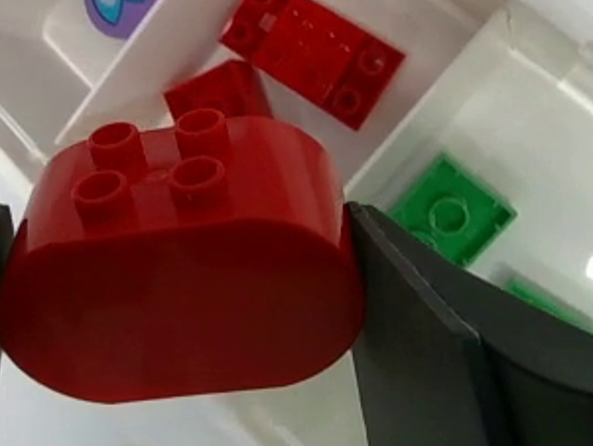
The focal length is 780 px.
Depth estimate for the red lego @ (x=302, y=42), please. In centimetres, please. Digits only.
27.9
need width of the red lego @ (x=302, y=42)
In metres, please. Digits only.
0.031
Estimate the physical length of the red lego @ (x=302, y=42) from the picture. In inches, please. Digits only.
2.4
